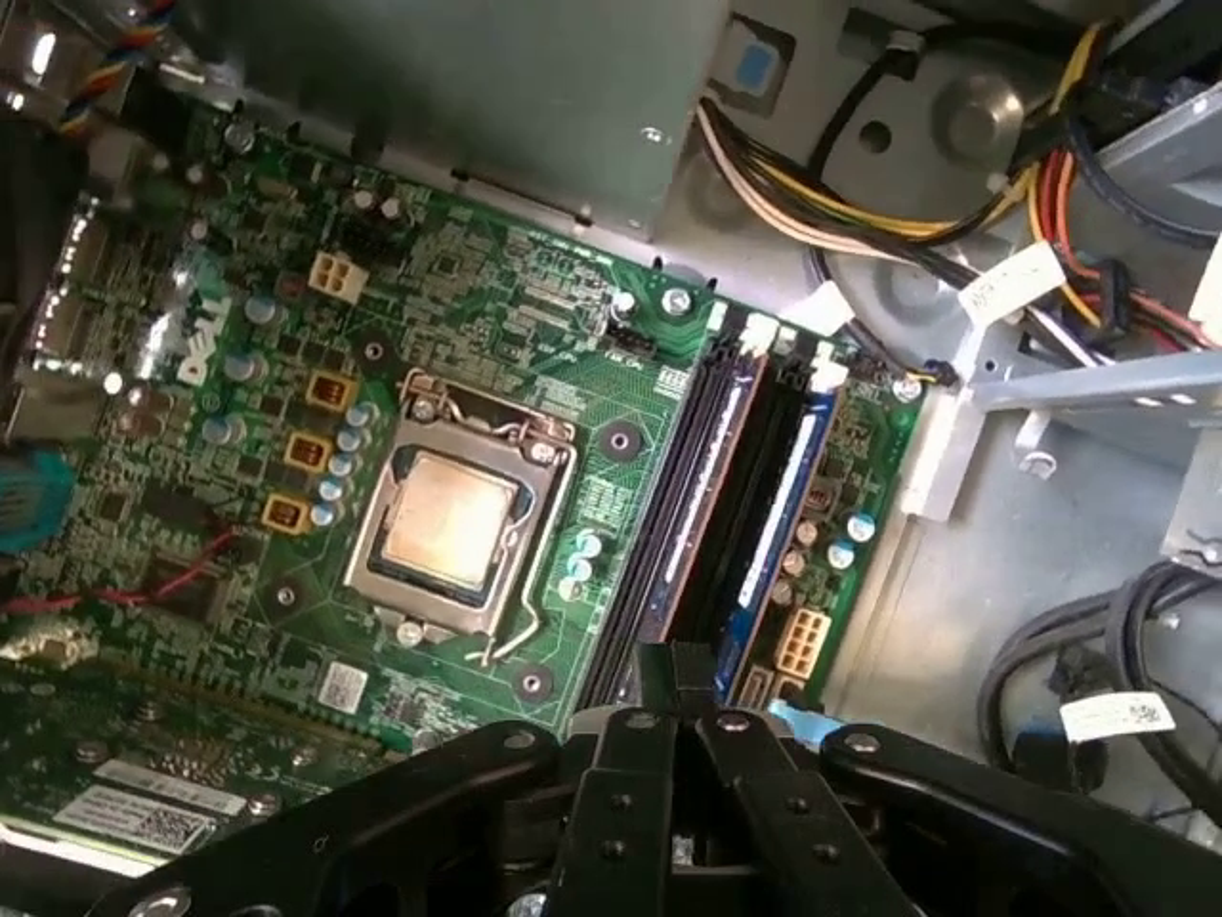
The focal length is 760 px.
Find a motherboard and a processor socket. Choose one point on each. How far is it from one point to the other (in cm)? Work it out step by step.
Motherboard: pixel (409, 453), depth ≈ 21.3 cm
Processor socket: pixel (472, 482), depth ≈ 21.2 cm
Difference across the image ≈ 2.0 cm
Depth difference = 21.3 - 21.2 = 0.1 cm
Straight-line distance = √(difference across the image² + depth difference²) = √(2.0² + 0.1²) = 2.0 cm
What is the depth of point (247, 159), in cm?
21.2
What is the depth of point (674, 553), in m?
0.199
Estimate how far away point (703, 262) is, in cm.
22.7
